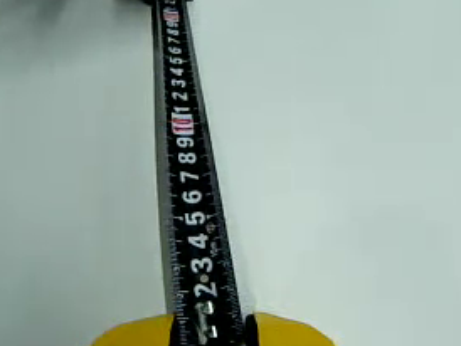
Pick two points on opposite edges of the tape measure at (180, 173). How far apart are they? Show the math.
Actual size ≈ 2.3 cm
Edges: (161, 177), (214, 167)
Size in the image = sqrt((214 - 161)^2 + (177 - 167)^2) = 54 px
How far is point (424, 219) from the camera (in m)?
0.153
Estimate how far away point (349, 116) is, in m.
0.192
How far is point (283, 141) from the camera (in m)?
0.181
